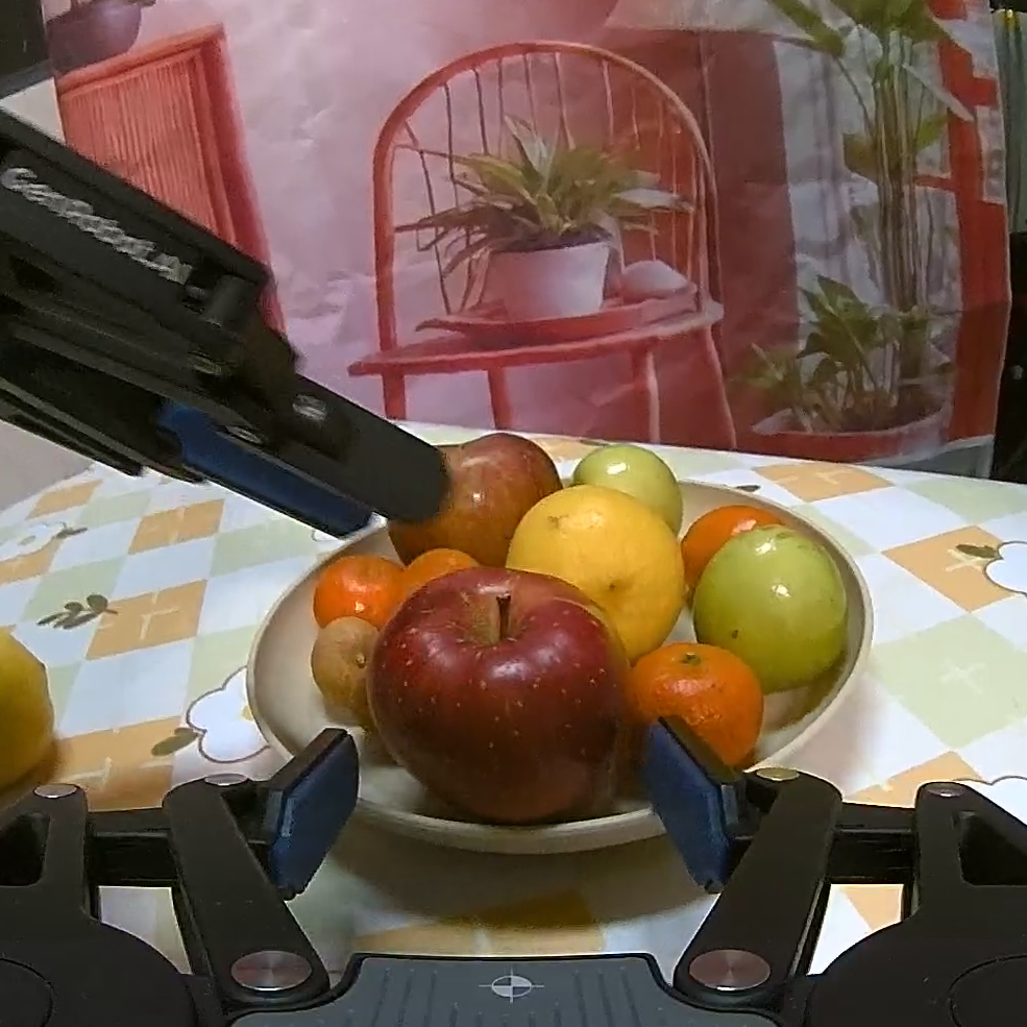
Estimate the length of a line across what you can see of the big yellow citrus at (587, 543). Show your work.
Actual size ≈ 5.2 cm
Edge pixels: (536, 503), (680, 615)
Size in the image = √((680 − 536)² + (615 − 503)²) = 182 px
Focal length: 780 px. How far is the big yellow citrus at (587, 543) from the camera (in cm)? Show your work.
Depth = focal length × actual size ÷ size in the image = 780 × 5.2 ÷ 182 = 22.3 cm
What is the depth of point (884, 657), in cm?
23.3
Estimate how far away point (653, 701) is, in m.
0.189
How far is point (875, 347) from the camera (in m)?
0.976
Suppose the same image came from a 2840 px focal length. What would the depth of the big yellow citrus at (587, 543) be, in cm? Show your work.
Depth = focal length × actual size ÷ size in the image = 2840 × 5.2 ÷ 182 = 81.1 cm
